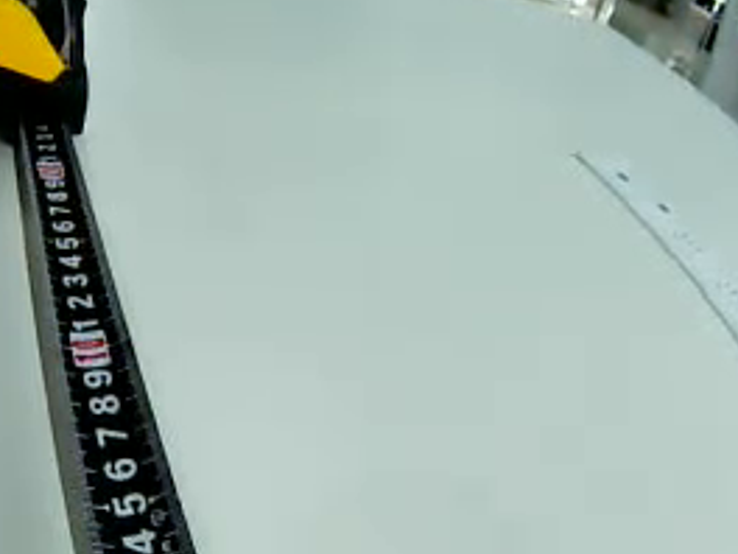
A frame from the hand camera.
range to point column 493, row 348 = 9 inches.
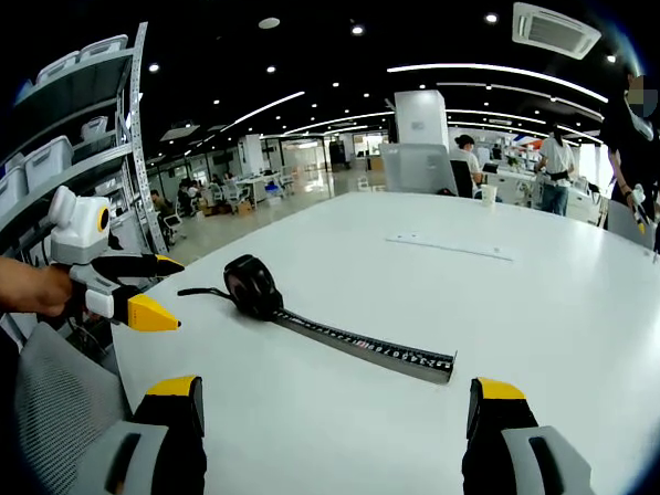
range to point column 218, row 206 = 199 inches.
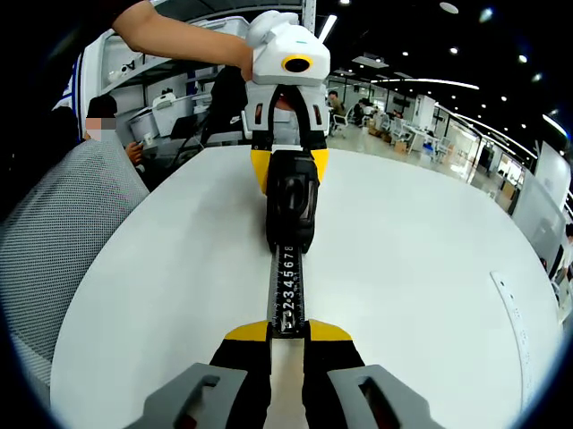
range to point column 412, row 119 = 162 inches.
